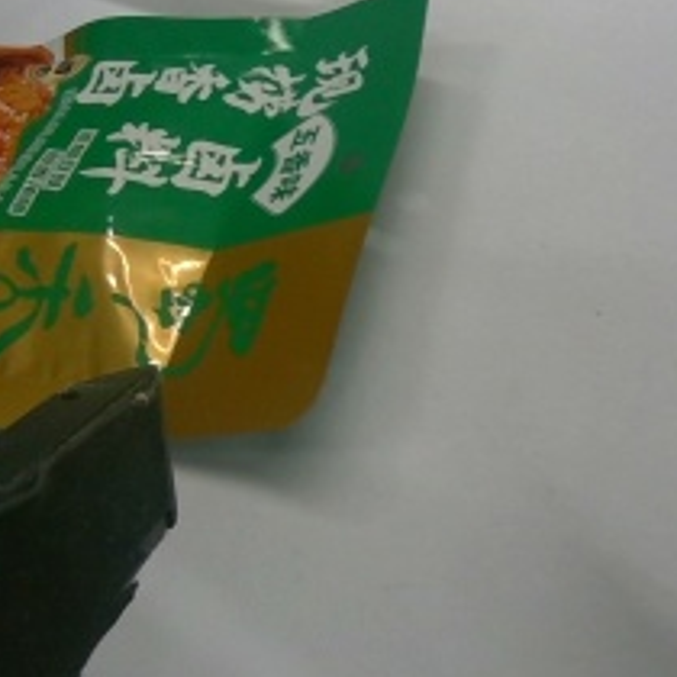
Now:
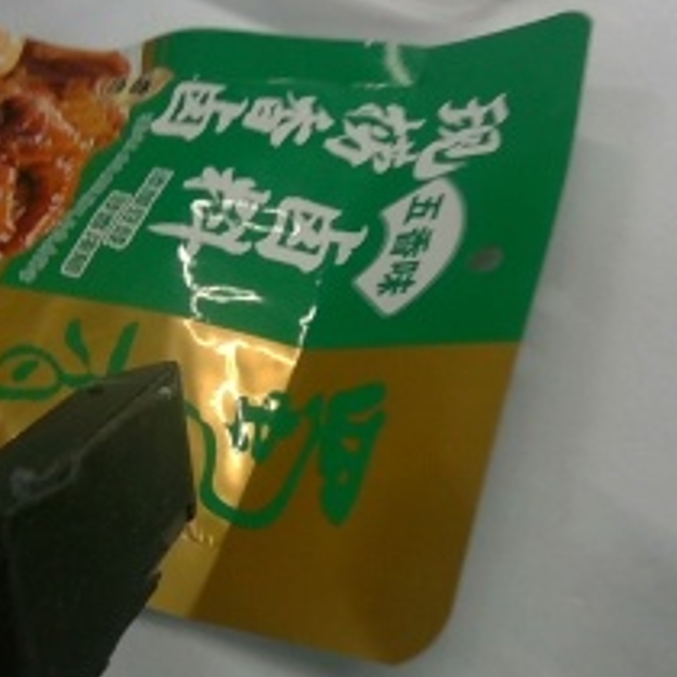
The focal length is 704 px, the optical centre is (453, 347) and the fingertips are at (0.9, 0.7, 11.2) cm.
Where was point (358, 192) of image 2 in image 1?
[253, 133]
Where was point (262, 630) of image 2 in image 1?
[188, 435]
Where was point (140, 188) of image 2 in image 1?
[70, 144]
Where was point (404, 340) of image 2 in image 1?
[290, 228]
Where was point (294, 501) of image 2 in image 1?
[210, 350]
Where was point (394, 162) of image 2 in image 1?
[282, 108]
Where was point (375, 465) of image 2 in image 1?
[268, 315]
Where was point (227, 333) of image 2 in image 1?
[151, 244]
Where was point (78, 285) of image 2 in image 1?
[24, 221]
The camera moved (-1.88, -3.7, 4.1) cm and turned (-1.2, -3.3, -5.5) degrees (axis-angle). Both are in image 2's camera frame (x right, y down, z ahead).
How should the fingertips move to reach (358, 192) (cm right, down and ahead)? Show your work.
In image 1: (253, 133)
Lens distortion: small
With the camera's turn undone = (253, 133) rotated by (1.2, 3.3, 5.5) degrees = (317, 104)
Parallax in y = 104 - 192 = -88 px
Pixels from centre = 104 - 347 = -243 px
Depth = (focal length * move down - pixels from centre * move ahead) / parallax = (704 * (-3.7) - (-243) * 4.1) / (-88) = (-2604.8 - (-996.3)) / (-88) = -1608.5 / (-88) = 18.3 cm
Right of the camera = (x - centre x) * depth / focal length = (358 - 453) * 18.3 / 704 = -2.5 cm
Down from the camera = (y - centre y) * depth / focal length = (192 - 347) * 18.3 / 704 = -4.0 cm
Offset = (right, down, depth) - fingertips = (-2.5, -4.0, 18.3) - (0.9, 0.7, 11.2) = (-3.4, -4.7, 7.1) cm
If I closed now, would that point be between the fingertips? no
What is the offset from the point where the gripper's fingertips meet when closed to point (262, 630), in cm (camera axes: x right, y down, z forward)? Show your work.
In image 1: (188, 435)
Lens distortion: small
With the camera's turn undone = (188, 435) rotated by (1.2, 3.3, 5.5) degrees = (227, 395)
Parallax in y = 395 - 630 = -235 px
Pixels from centre = 395 - 347 = 48 px
Depth = (focal length * move down - pixels from centre * move ahead) / parallax = (704 * (-3.7) - 48 * 4.1) / (-235) = (-2604.8 - 196.8) / (-235) = -2801.6 / (-235) = 11.9 cm
Right of the camera = (x - centre x) * depth / focal length = (262 - 453) * 11.9 / 704 = -3.2 cm
Down from the camera = (y - centre y) * depth / focal length = (630 - 347) * 11.9 / 704 = 4.8 cm
Offset = (right, down, depth) - fingertips = (-3.2, 4.8, 11.9) - (0.9, 0.7, 11.2) = (-4.1, 4.1, 0.7) cm
If I closed now, would that point be between the fingertips? no
